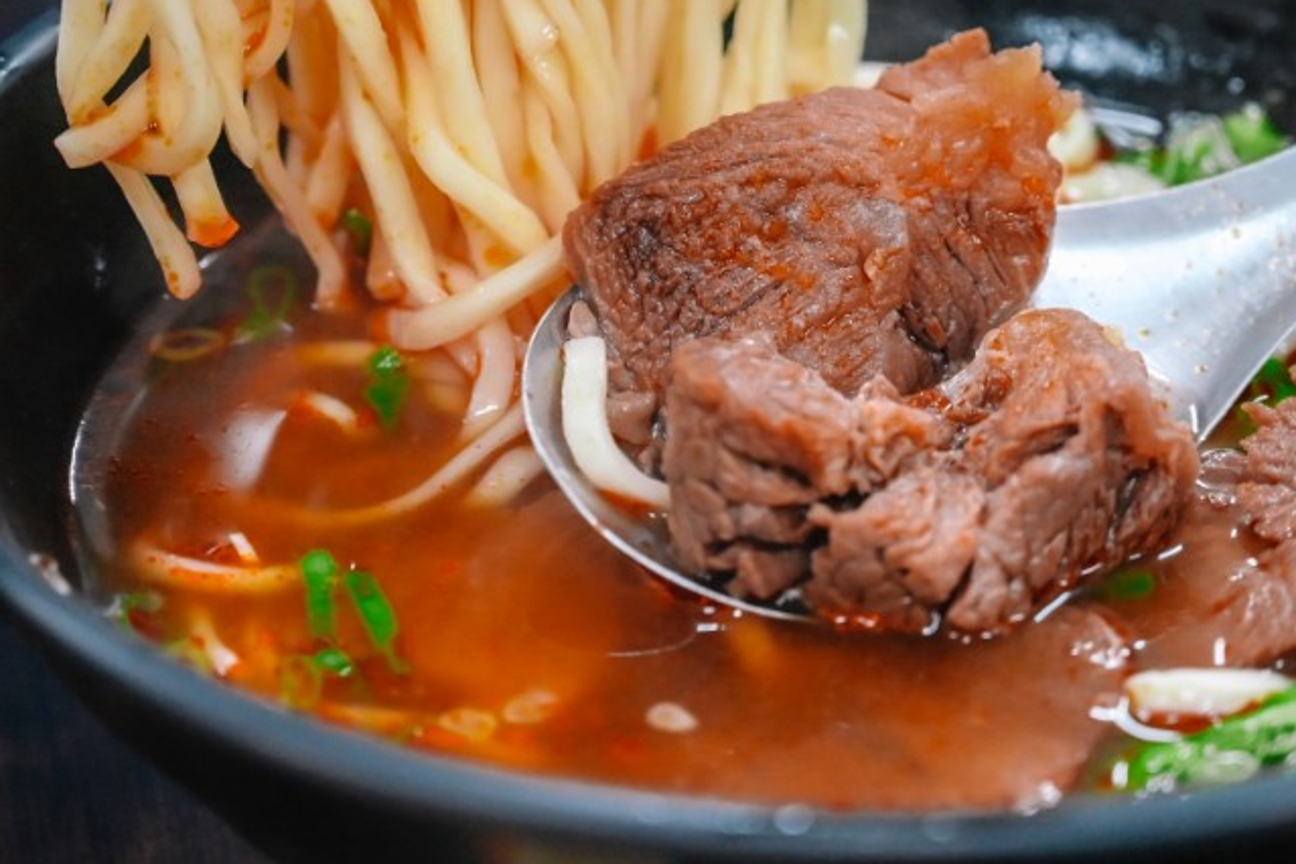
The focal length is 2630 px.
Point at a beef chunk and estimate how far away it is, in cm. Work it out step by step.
Position in the image: (923, 475)
Opposite edges: (670, 489), (1197, 461)
Span in pixels = √((1197 − 670)² + (489 − 461)²) = 528 px
Real span ≈ 5.4 cm
Distance = focal length × real span / span in pixels = 2630 × 5.4 / 528 = 26.9 cm
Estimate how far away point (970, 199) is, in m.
0.30
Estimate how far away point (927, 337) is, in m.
0.30
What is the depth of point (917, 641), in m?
0.27
